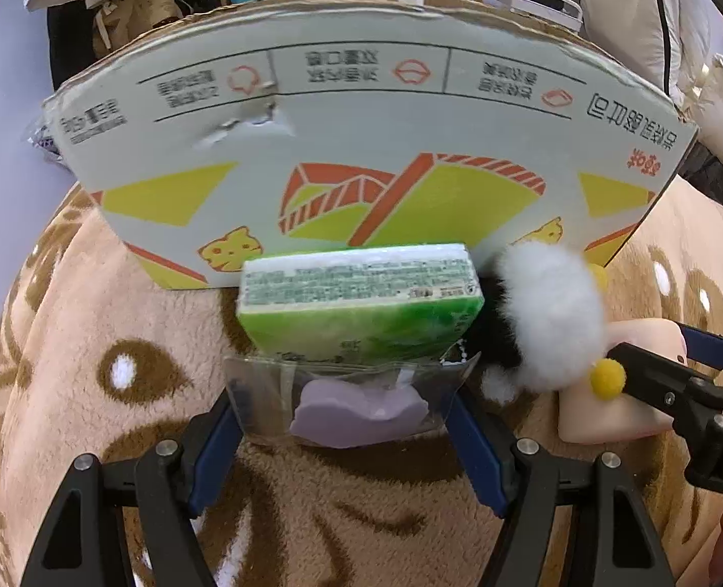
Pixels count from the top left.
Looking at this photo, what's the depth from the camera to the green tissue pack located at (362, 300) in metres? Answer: 0.090m
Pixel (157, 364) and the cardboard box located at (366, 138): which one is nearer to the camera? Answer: the cardboard box located at (366, 138)
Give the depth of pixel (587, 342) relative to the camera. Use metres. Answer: 0.089m
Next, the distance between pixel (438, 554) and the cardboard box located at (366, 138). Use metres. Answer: 0.153m
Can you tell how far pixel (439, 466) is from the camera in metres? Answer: 0.113m
